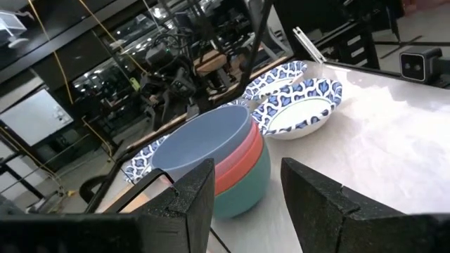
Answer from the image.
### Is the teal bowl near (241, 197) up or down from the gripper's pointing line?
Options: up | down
down

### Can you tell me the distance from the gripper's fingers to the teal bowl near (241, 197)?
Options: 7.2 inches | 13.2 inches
7.2 inches

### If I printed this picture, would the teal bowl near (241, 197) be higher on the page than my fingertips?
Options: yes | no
no

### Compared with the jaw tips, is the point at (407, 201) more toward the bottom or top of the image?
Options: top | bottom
bottom

